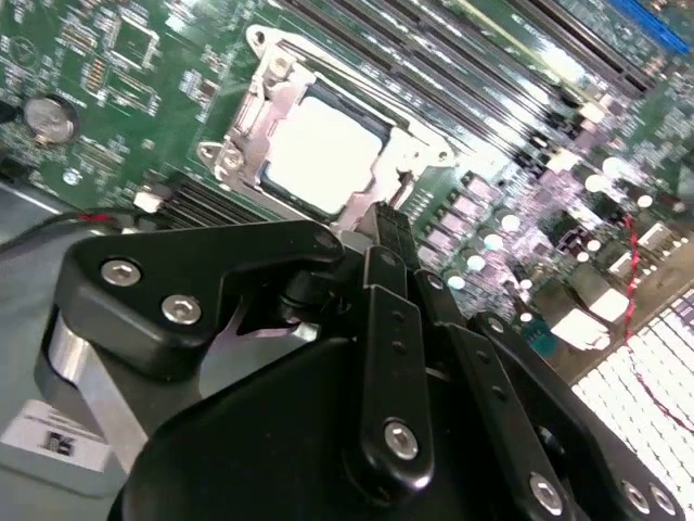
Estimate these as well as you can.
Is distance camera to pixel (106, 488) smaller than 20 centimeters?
yes
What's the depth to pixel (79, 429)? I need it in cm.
I'd estimate 14.1 centimeters.
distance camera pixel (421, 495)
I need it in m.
0.064 meters, roughly.
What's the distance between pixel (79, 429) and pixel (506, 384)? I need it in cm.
Roughly 13.6 centimeters in a straight line.
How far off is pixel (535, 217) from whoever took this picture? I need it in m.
0.211 meters.
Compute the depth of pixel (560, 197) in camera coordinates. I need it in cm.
About 20.6 centimeters from the camera.
